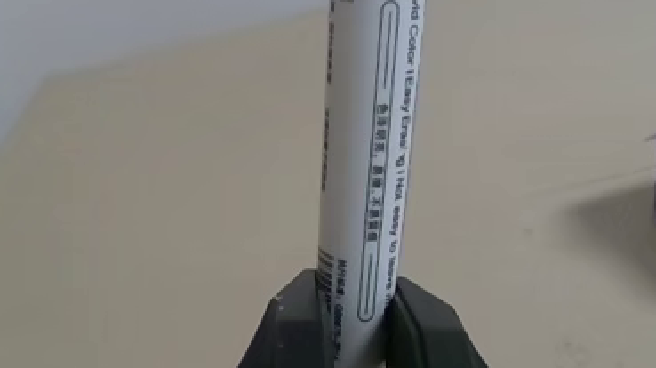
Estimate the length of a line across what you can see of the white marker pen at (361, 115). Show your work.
Real size ≈ 1.4 cm
Edge pixels: (326, 114), (413, 118)
Size in pixels = √((413 - 326)² + (118 - 114)²) = 87 px
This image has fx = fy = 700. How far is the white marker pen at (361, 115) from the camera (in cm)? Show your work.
Depth = focal length × real size / size in pixels = 700 × 1.4 / 87 = 11.3 cm
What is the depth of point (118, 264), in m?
0.51
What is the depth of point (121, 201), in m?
0.59
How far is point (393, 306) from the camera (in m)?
0.12
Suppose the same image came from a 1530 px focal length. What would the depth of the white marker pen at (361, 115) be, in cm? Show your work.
Depth = focal length × real size / size in pixels = 1530 × 1.4 / 87 = 24.6 cm
